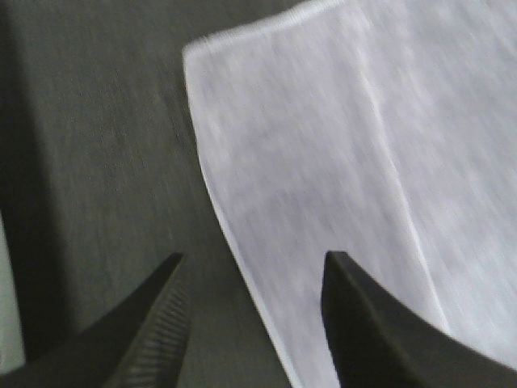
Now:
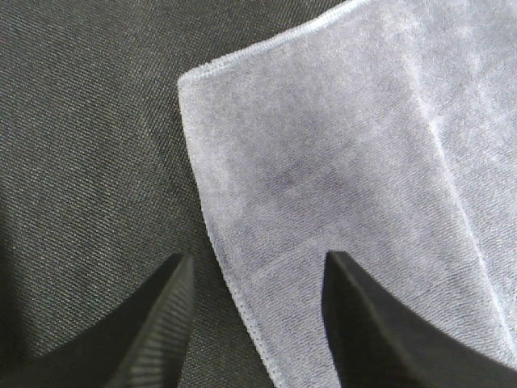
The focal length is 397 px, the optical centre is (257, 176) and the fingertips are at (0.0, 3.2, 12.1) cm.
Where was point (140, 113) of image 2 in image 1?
[153, 78]
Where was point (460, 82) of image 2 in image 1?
[398, 70]
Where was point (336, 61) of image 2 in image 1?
[306, 49]
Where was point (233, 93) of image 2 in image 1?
[227, 67]
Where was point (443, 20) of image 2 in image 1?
[387, 20]
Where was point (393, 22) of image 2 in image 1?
[349, 20]
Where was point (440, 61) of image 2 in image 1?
[383, 52]
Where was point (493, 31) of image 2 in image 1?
[425, 33]
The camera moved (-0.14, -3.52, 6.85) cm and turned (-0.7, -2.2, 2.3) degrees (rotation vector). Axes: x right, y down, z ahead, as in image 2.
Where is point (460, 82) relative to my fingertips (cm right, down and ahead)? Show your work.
In image 1: (398, 70)
Lens distortion: small
With the camera's turn undone = (398, 70) rotated by (0.7, 2.2, -2.3) degrees = (411, 57)
Disparity in x = 411 - 460 = -49 px
Pixels from centre = 411 - 257 = 154 px
Depth = (focal length * move right - pixels from centre * move ahead) / disparity = (397 * (-0.14) - 154 * 6.85) / (-49) = (-55.58 - 1054.9) / (-49) = -1110.48 / (-49) = 22.7 cm
Right of the camera = (x - centre x) * depth / focal length = (460 - 257) * 22.7 / 397 = 11.6 cm
Down from the camera = (y - centre y) * depth / focal length = (82 - 176) * 22.7 / 397 = -5.4 cm
From the fingertips = (right, down, depth) - fingertips = (11.6, -5.4, 22.7) - (0.0, 3.2, 12.1) = (11.6, -8.6, 10.6) cm
Is that point where the fingertips would close? no
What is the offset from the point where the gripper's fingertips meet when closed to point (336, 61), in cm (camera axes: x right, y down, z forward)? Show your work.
In image 1: (306, 49)
Lens distortion: small
With the camera's turn undone = (306, 49) rotated by (0.7, 2.2, -2.3) degrees = (316, 41)
Disparity in x = 316 - 336 = -20 px
Pixels from centre = 316 - 257 = 59 px
Depth = (focal length * move right - pixels from centre * move ahead) / disparity = (397 * (-0.14) - 59 * 6.85) / (-20) = (-55.58 - 404.15) / (-20) = -459.73 / (-20) = 23.0 cm
Right of the camera = (x - centre x) * depth / focal length = (336 - 257) * 23.0 / 397 = 4.6 cm
Down from the camera = (y - centre y) * depth / focal length = (61 - 176) * 23.0 / 397 = -6.7 cm
From the fingertips = (right, down, depth) - fingertips = (4.6, -6.7, 23.0) - (0.0, 3.2, 12.1) = (4.6, -9.9, 10.9) cm
Is that point where the fingertips would close? no
